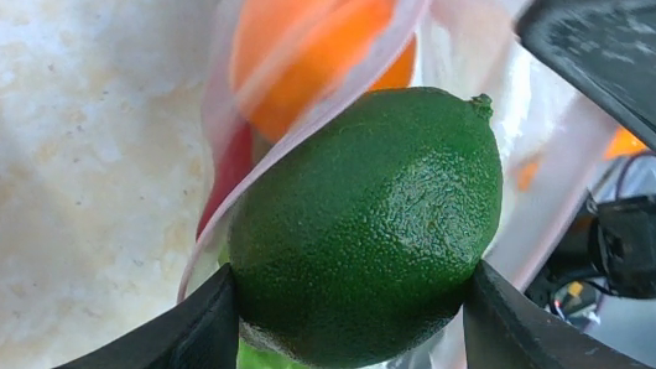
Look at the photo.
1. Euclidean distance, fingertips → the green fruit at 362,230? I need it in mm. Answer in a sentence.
The distance separating the green fruit at 362,230 from the fingertips is 34 mm.
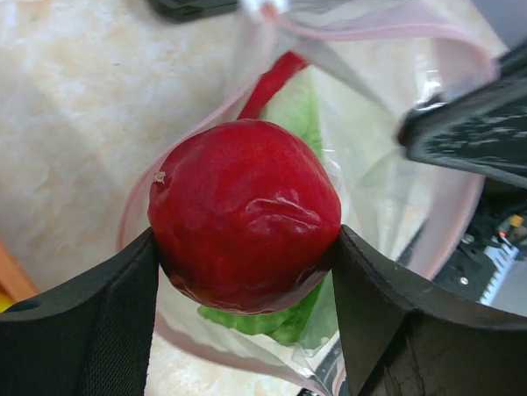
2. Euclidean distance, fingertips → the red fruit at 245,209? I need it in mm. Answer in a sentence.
The distance separating the red fruit at 245,209 from the fingertips is 39 mm.
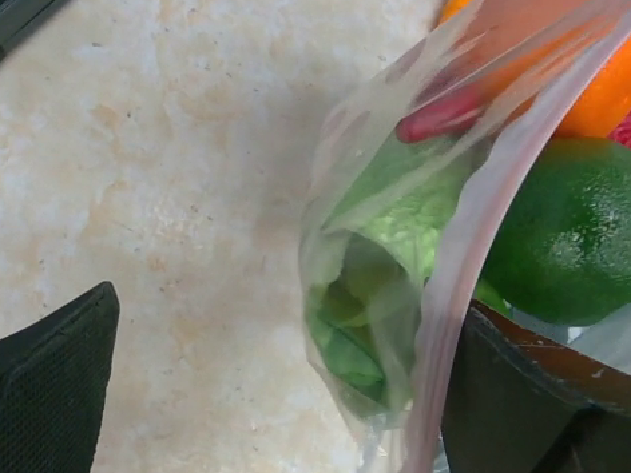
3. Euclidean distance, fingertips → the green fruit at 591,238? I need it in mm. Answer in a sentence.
The distance separating the green fruit at 591,238 from the fingertips is 113 mm.
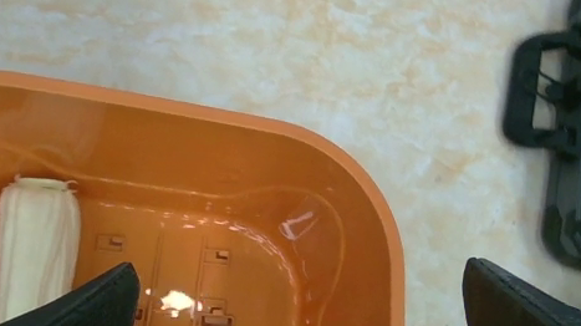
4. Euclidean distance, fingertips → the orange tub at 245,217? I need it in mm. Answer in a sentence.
The distance separating the orange tub at 245,217 from the fingertips is 252 mm.
